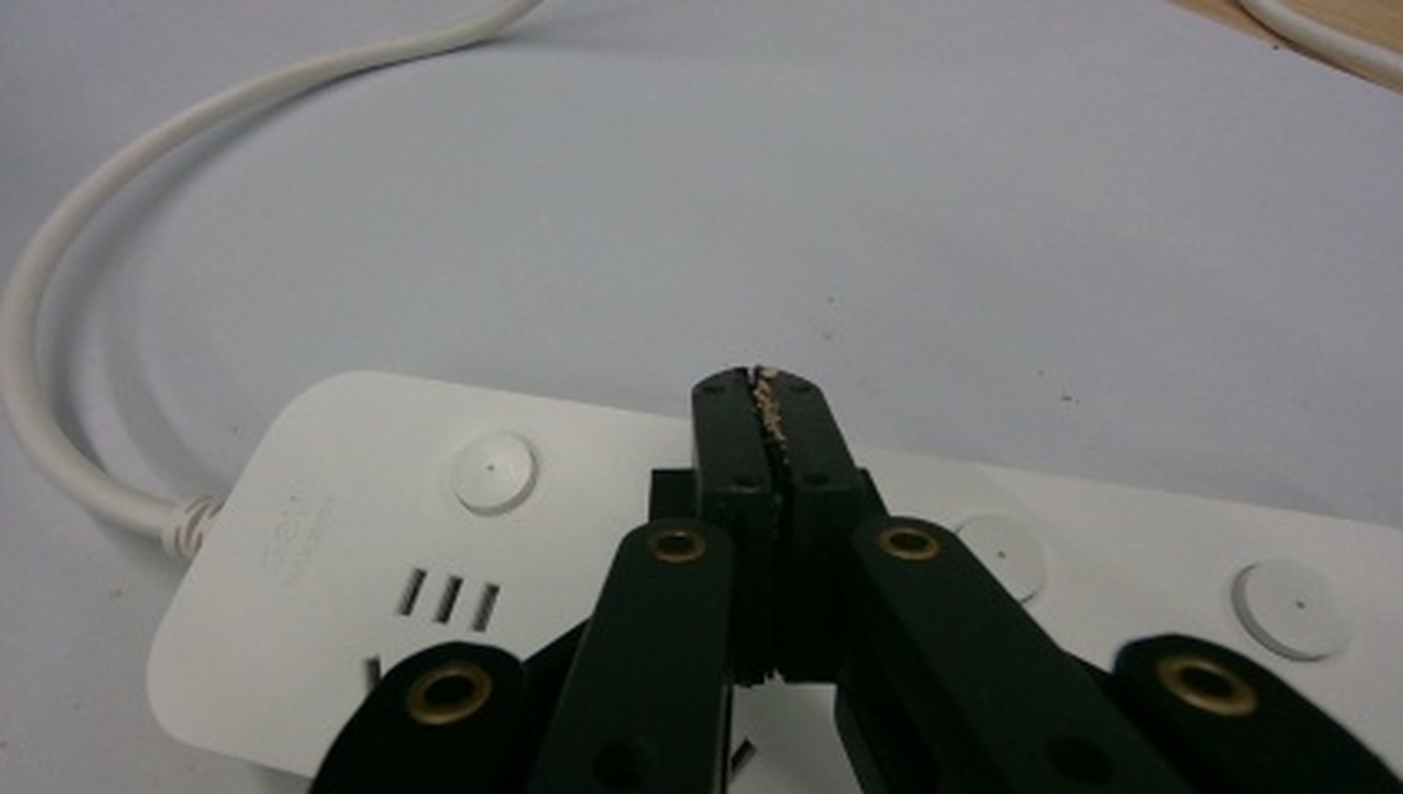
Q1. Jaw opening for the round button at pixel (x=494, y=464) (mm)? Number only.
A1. 15

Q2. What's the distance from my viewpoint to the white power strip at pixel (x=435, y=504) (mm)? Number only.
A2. 122

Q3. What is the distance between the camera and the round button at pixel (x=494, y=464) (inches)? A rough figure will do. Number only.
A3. 5

